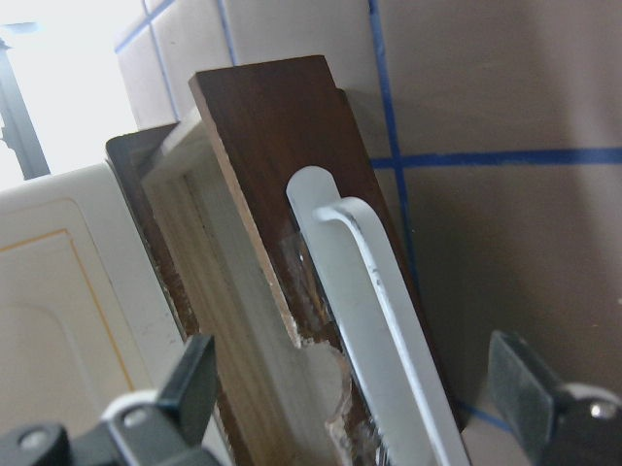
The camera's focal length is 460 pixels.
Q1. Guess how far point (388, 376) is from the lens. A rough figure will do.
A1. approx. 222 mm

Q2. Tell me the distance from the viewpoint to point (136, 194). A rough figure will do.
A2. approx. 296 mm

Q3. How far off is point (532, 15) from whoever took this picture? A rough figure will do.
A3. approx. 254 mm

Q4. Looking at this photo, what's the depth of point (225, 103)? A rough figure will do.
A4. approx. 206 mm

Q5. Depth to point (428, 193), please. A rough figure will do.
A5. approx. 362 mm

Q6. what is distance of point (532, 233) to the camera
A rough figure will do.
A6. approx. 304 mm

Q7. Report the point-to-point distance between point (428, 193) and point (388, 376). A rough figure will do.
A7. approx. 180 mm

